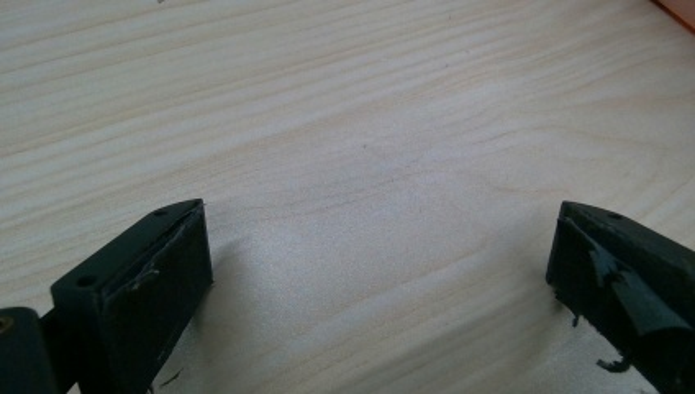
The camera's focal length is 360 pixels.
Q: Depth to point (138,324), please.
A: ~63mm
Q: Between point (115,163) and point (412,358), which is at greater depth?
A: point (115,163)
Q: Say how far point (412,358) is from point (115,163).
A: ~113mm
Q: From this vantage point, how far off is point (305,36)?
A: ~146mm
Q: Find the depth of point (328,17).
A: ~151mm
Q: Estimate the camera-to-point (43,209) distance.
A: ~112mm
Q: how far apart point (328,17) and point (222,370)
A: ~137mm
